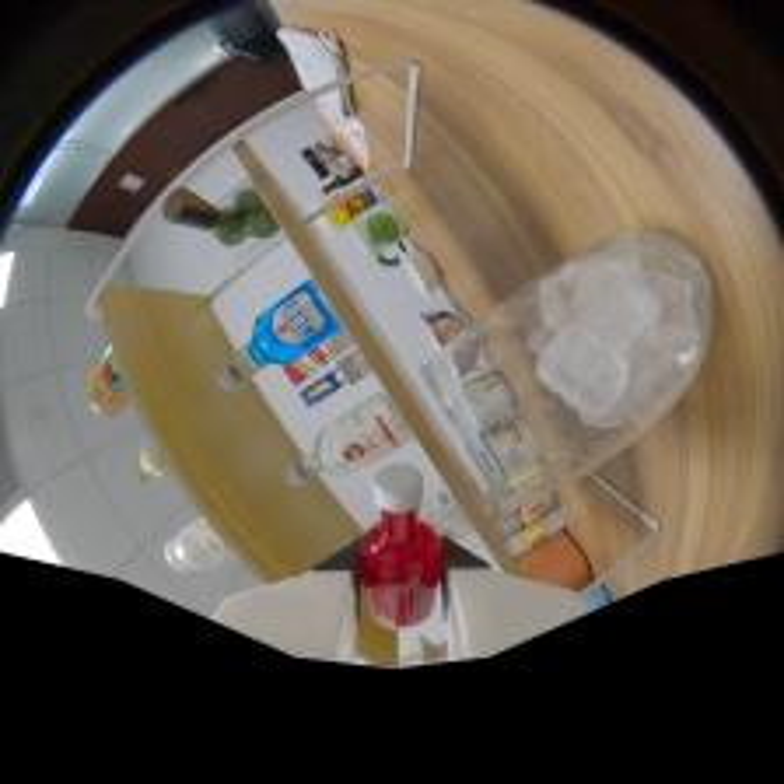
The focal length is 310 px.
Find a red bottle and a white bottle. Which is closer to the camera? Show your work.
Red bottle: pixel (400, 558), depth ≈ 10.0 cm
White bottle: pixel (372, 428), depth ≈ 18.6 cm
Depths: 10.0 < 18.6
Closer: red bottle
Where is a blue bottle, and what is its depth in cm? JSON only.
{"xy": [299, 320], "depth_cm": 17.2}
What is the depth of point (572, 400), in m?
0.07
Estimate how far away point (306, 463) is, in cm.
20.7
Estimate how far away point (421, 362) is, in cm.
197.9
